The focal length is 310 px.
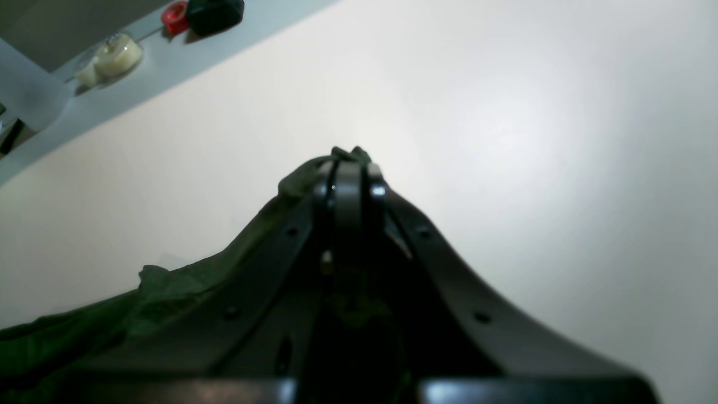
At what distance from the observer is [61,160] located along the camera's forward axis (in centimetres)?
37.1

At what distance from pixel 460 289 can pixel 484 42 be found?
0.291 m

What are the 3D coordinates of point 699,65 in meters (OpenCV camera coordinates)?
(0.248, -0.099, 0.221)

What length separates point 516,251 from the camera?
0.192 m

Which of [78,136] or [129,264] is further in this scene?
[78,136]

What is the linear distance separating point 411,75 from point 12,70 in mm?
497

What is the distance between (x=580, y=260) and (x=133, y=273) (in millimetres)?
328

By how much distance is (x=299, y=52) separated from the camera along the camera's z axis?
1.147 ft

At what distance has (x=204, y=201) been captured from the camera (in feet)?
0.912

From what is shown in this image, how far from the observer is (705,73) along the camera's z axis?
0.217m

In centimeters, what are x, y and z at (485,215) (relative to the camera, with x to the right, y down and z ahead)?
(8.4, 0.9, 20.8)

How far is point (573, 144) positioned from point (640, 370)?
14.0 cm

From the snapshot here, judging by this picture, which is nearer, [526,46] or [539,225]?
[539,225]

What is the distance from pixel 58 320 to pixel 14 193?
0.226 meters

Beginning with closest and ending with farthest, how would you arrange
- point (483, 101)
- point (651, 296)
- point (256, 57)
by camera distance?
point (651, 296) → point (483, 101) → point (256, 57)

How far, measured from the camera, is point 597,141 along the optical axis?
0.699 ft

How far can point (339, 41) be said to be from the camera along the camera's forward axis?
0.341 m

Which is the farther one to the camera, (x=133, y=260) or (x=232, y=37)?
(x=232, y=37)

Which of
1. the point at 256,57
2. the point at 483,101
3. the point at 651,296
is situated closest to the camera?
the point at 651,296

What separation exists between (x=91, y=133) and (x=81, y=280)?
0.674 feet

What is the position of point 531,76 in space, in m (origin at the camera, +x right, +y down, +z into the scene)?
(0.141, -0.103, 0.254)

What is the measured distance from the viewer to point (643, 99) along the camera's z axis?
219 mm

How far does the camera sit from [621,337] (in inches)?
6.28
